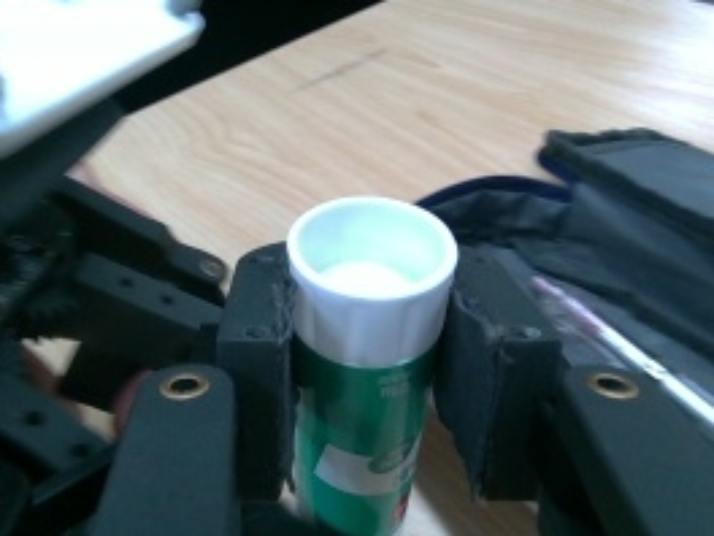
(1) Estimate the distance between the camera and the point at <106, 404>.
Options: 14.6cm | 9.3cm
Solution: 14.6cm
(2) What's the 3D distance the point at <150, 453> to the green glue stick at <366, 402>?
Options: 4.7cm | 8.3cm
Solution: 4.7cm
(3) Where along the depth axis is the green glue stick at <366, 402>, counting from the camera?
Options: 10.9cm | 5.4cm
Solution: 10.9cm
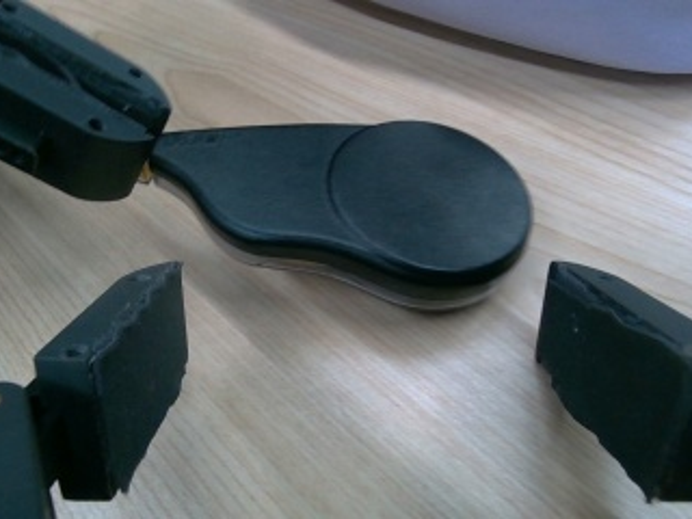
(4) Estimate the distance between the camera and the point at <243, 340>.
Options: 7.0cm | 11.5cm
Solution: 11.5cm
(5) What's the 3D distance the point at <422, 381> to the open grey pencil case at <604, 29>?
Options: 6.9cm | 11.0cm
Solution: 11.0cm
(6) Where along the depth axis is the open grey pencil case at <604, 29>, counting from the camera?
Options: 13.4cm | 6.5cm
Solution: 13.4cm
